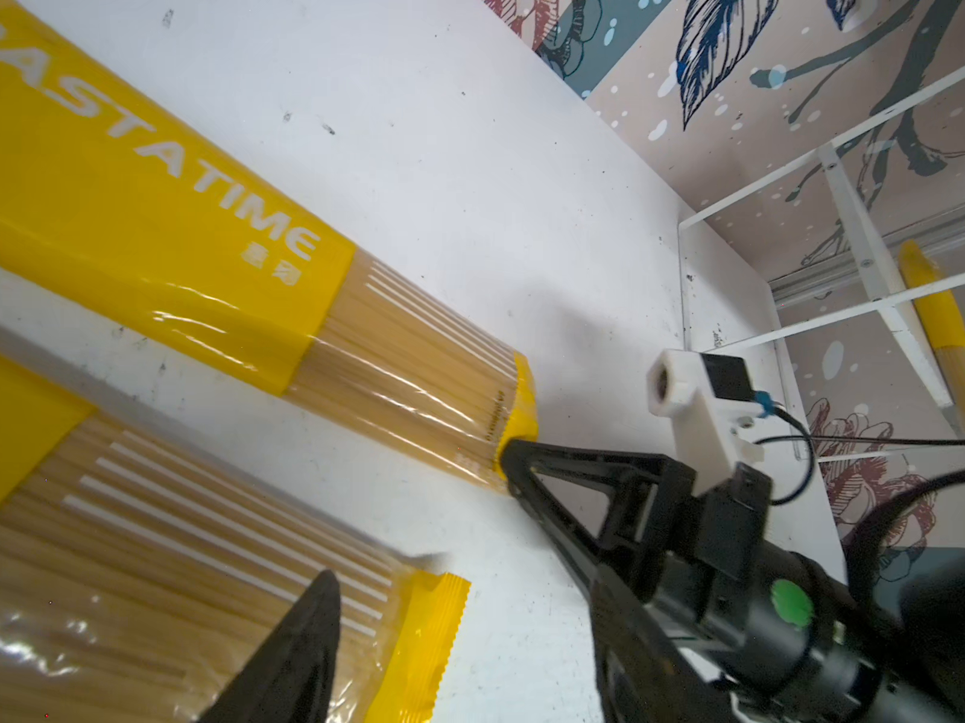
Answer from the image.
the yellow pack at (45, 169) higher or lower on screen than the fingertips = higher
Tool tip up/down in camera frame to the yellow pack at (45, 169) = up
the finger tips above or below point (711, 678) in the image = above
